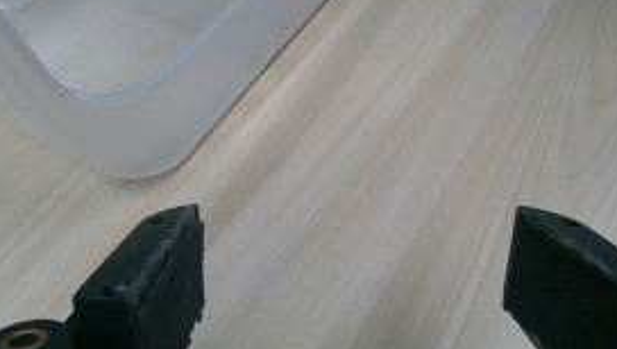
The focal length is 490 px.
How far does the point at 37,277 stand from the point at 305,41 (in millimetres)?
145

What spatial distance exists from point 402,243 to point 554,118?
0.293 feet

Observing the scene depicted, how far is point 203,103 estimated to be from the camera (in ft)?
0.560

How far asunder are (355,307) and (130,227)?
82 mm

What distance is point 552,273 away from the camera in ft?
0.279

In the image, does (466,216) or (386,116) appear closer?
(466,216)

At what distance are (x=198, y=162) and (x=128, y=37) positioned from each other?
79 mm

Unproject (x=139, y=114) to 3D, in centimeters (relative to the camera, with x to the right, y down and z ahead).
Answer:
(-4.9, -1.7, 14.5)

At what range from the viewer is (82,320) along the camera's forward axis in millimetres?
65

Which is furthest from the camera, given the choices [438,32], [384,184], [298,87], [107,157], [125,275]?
[438,32]

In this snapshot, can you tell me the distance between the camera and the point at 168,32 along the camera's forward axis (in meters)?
0.229

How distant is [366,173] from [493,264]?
0.055 metres

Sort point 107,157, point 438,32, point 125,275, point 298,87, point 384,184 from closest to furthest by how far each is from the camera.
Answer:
point 125,275 → point 107,157 → point 384,184 → point 298,87 → point 438,32

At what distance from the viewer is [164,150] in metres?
0.167

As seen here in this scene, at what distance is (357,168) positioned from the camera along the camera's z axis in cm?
18.7

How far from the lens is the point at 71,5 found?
0.238 m

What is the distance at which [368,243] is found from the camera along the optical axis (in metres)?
0.168

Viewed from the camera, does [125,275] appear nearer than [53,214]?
Yes

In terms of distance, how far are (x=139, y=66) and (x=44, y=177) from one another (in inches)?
2.49

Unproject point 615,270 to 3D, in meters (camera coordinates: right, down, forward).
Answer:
(0.046, 0.014, 0.072)

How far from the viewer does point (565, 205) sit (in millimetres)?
177

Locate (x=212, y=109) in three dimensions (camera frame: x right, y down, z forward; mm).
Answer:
(-35, -23, 180)

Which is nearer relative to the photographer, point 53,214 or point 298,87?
point 53,214
